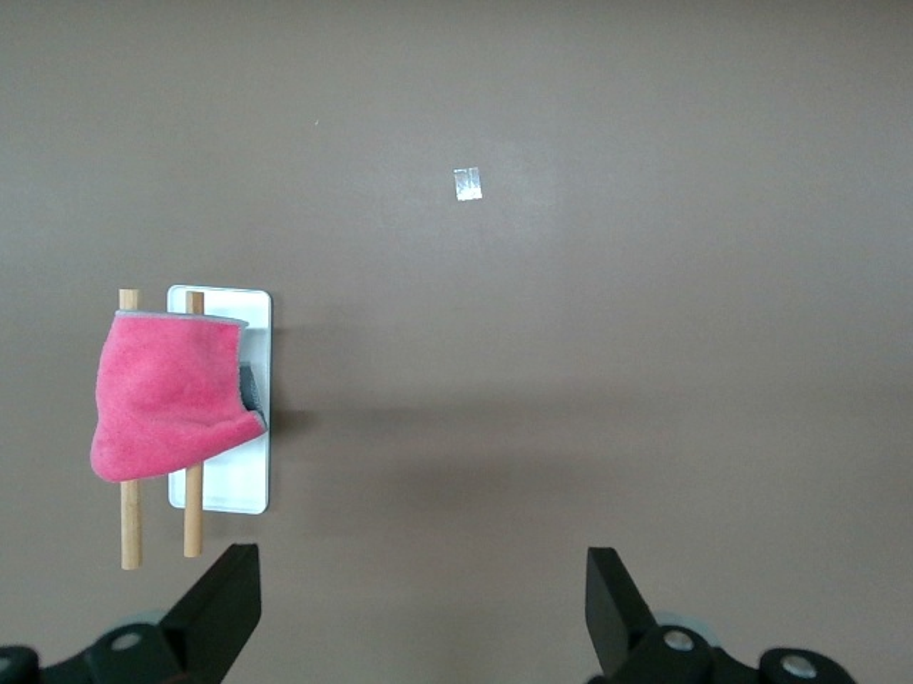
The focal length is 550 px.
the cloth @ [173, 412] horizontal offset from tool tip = Left by 9.0 in.
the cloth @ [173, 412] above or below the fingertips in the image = Above.
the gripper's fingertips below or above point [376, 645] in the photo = Above.
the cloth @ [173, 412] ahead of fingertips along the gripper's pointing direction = 11.4 in.
